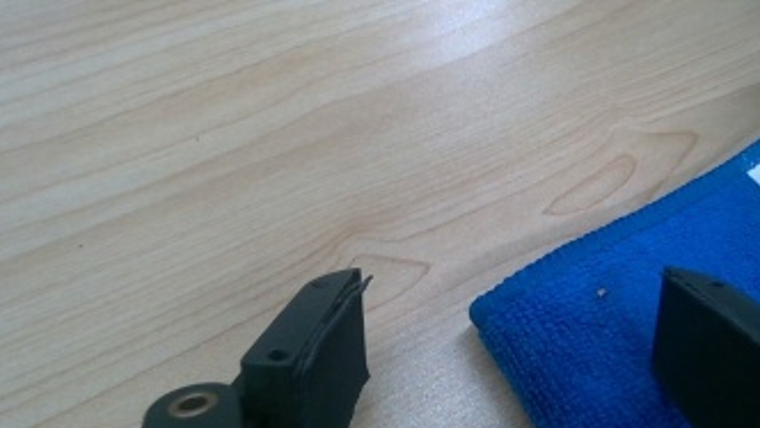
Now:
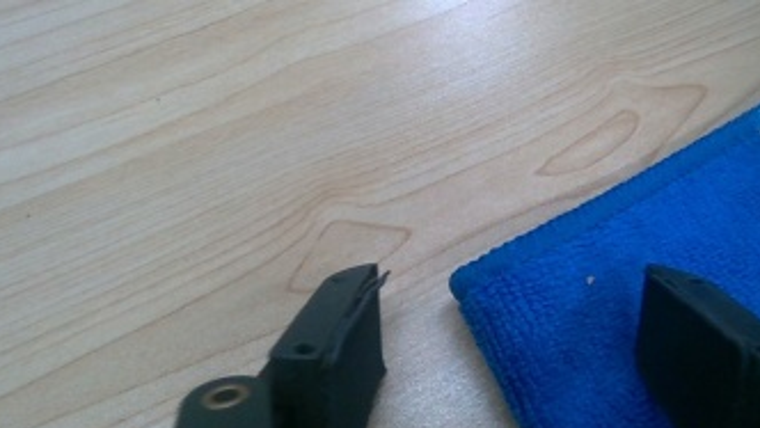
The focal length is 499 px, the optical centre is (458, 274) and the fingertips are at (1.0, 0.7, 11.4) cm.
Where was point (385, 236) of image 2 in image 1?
[407, 270]
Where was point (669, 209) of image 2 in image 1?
[670, 240]
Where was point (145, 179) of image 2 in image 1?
[187, 213]
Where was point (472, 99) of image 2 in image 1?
[484, 143]
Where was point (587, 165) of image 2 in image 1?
[589, 206]
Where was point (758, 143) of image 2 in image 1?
[747, 182]
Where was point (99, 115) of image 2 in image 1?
[144, 153]
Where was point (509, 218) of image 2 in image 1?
[519, 254]
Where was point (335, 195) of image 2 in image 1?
[360, 231]
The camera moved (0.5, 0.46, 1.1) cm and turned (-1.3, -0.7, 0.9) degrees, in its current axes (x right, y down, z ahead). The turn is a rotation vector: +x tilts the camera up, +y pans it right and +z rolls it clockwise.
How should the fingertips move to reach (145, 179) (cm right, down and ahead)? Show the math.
Same point in image 1: (187, 213)
Lens distortion: small
Without the rotation = (187, 213) rotated by (1.3, 0.7, -0.9) degrees = (193, 206)
Disparity in x = 193 - 145 = 48 px
Pixels from centre = 193 - 458 = -265 px
Depth = (focal length * move right - pixels from centre * move ahead) / disparity = (499 * 0.5 - (-265) * 1.1) / 48 = (249.5 - (-291.5)) / 48 = 541 / 48 = 11.3 cm
Right of the camera = (x - centre x) * depth / focal length = (145 - 458) * 11.3 / 499 = -7.1 cm
Down from the camera = (y - centre y) * depth / focal length = (179 - 274) * 11.3 / 499 = -2.2 cm
From the fingertips = (right, down, depth) - fingertips = (-7.1, -2.2, 11.3) - (1.0, 0.7, 11.4) = (-8.1, -2.9, -0.1) cm
If I closed now, would that point be between the fingertips? no
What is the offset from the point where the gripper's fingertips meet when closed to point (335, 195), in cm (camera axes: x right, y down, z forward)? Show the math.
Same point in image 1: (360, 231)
Lens distortion: small
Without the rotation = (360, 231) rotated by (1.3, 0.7, -0.9) degrees = (365, 221)
Disparity in x = 365 - 335 = 30 px
Pixels from centre = 365 - 458 = -93 px
Depth = (focal length * move right - pixels from centre * move ahead) / disparity = (499 * 0.5 - (-93) * 1.1) / 30 = (249.5 - (-102.3)) / 30 = 351.8 / 30 = 11.7 cm
Right of the camera = (x - centre x) * depth / focal length = (335 - 458) * 11.7 / 499 = -2.9 cm
Down from the camera = (y - centre y) * depth / focal length = (195 - 274) * 11.7 / 499 = -1.9 cm
From the fingertips = (right, down, depth) - fingertips = (-2.9, -1.9, 11.7) - (1.0, 0.7, 11.4) = (-3.9, -2.6, 0.3) cm
If I closed now, would that point be between the fingertips? no
